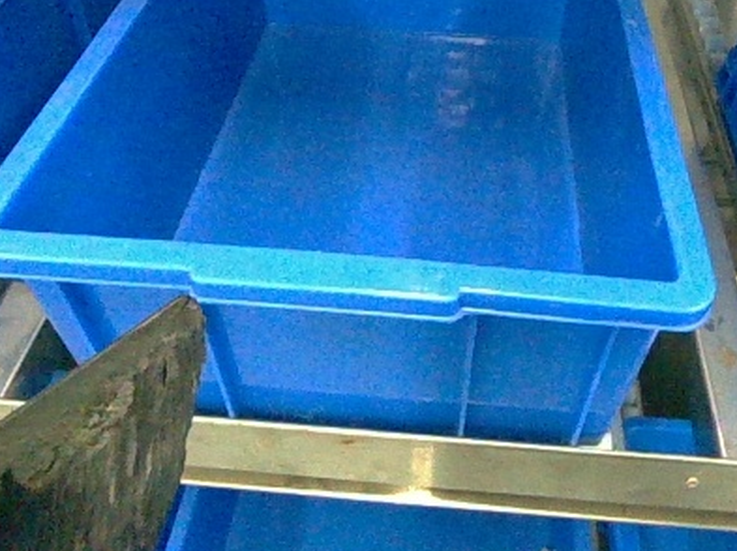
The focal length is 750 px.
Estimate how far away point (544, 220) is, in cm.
59.3
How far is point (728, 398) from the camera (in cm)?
44.0
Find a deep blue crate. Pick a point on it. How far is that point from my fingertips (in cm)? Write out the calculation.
Where the fingertips would meet: pixel (504, 326), depth ≈ 10.2 cm
Deep blue crate: pixel (368, 120), depth ≈ 68.2 cm
Forward = object depth − fingertip depth = 68.2 − 10.2 = 58.0 cm
Right of the fingertips ≈ -7.3 cm
Down from the fingertips ≈ -6.5 cm
Total distance = √(forward² + right² + down²) = √(58.0² + (-7.3)² + (-6.5)²) = 58.8 cm
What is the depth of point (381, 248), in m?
0.562
